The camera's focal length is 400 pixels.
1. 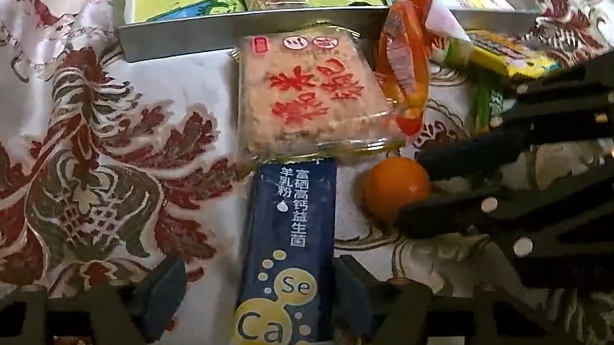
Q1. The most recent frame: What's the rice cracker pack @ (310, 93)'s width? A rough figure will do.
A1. 8 cm

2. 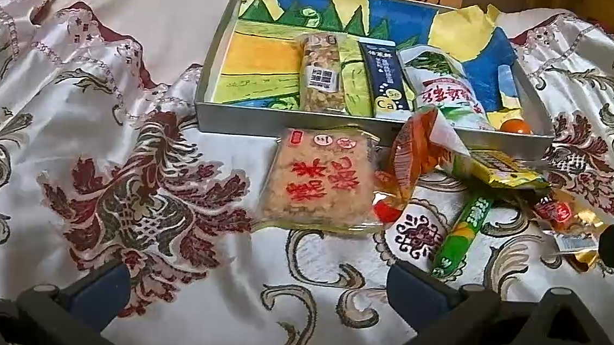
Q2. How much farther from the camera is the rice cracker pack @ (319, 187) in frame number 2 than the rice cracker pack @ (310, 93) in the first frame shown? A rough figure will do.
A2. 7 cm

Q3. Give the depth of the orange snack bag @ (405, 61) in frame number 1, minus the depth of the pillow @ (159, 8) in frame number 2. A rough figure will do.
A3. -23 cm

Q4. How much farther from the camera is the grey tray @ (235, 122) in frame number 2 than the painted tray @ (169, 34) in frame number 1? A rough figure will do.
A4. 10 cm

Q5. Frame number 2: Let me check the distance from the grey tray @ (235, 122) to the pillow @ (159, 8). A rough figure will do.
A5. 22 cm

